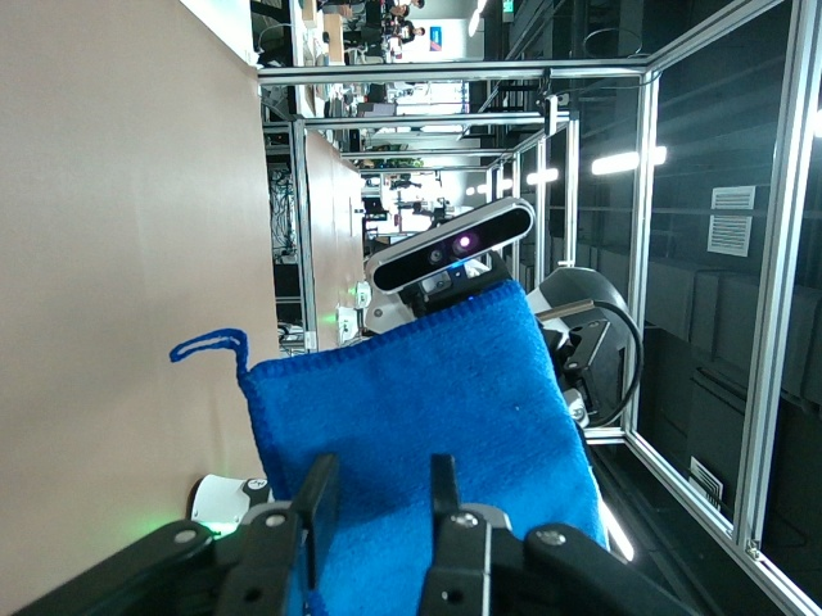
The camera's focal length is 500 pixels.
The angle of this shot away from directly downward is 90 degrees.
